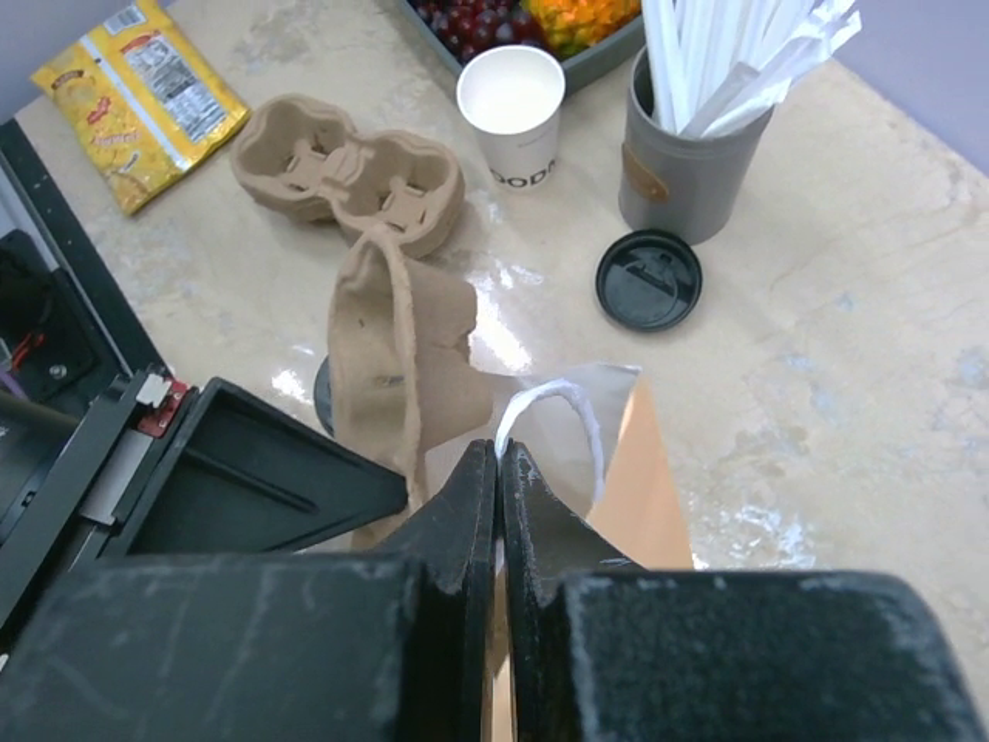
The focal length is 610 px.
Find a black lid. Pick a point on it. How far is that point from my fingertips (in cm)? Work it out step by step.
Where the fingertips would meet: pixel (500, 453), depth ≈ 14.9 cm
Black lid: pixel (651, 277), depth ≈ 54.7 cm
Ahead = object depth − fingertip depth = 54.7 − 14.9 = 39.8 cm
Right of the fingertips ≈ 13.2 cm
Down from the fingertips ≈ -11.1 cm
Distance = √(ahead² + right² + down²) = √(39.8² + 13.2² + (-11.1)²) = 43.4 cm
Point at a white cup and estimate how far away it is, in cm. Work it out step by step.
Location: (510, 88)
Opposite edges: (491, 49), (551, 170)
Size in the image = √((551 − 491)² + (170 − 49)²) = 135 px
Real size ≈ 11.4 cm
Depth = focal length × real size / size in the image = 610 × 11.4 / 135 = 51.5 cm
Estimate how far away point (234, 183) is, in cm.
64.0
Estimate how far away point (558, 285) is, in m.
0.564
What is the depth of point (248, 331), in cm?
59.2
